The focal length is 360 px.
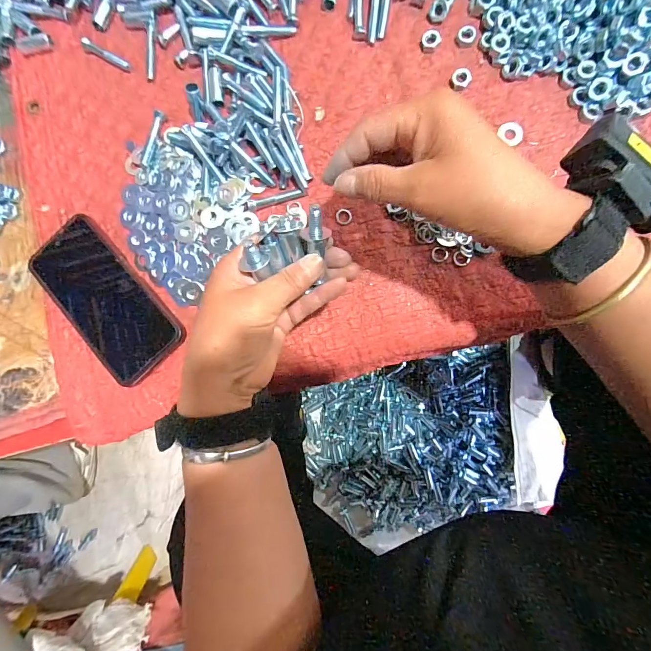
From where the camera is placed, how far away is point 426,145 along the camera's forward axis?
20.5 cm

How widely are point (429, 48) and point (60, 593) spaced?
1189 mm

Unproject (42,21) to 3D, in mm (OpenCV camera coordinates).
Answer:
(-300, -322, 386)

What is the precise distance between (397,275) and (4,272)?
0.405 m

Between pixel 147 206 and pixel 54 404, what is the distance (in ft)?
0.718

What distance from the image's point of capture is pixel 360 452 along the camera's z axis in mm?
727

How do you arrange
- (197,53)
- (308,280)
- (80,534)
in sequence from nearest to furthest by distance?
(308,280)
(197,53)
(80,534)

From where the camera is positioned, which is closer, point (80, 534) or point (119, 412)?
point (119, 412)

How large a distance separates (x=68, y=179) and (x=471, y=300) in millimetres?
418

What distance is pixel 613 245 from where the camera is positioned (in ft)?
0.623

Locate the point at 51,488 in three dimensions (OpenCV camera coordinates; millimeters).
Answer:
(-537, 318, 713)

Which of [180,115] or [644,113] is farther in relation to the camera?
[180,115]

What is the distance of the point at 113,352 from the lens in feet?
1.126

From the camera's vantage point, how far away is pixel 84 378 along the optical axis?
35.3 centimetres

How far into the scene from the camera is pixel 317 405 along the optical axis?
762mm

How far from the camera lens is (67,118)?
38.0 cm

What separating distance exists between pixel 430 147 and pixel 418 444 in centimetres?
56.9

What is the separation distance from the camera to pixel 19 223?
15.14 inches

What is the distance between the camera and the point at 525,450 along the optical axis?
0.675 m

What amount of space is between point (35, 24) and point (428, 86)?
1.369 ft

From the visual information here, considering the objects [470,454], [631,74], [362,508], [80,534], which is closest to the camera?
[631,74]

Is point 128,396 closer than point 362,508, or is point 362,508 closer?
point 128,396

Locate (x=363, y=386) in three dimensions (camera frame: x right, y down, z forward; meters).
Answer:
(0.075, 0.121, 0.725)
